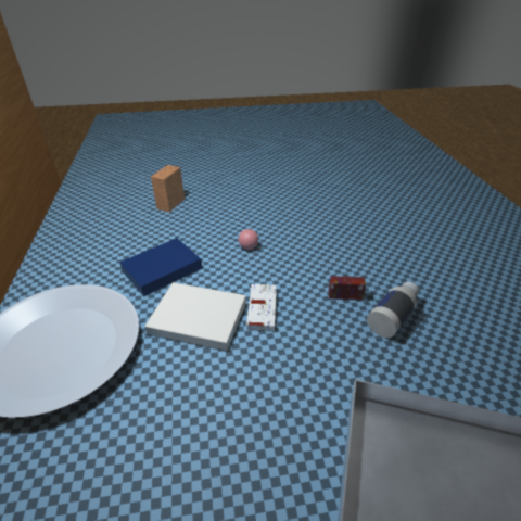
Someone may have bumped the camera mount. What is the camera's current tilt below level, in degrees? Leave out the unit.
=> 39
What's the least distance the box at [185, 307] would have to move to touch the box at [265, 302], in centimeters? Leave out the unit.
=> 0.7
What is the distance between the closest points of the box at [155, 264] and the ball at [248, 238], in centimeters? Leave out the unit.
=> 9.5
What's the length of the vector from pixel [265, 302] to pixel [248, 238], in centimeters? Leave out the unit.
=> 16.9
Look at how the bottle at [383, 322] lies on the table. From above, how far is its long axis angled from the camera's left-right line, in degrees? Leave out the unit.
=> 49
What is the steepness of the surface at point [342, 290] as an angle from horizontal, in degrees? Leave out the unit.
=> 90
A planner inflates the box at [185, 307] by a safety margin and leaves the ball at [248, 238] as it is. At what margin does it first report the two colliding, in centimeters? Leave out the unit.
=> 14.2
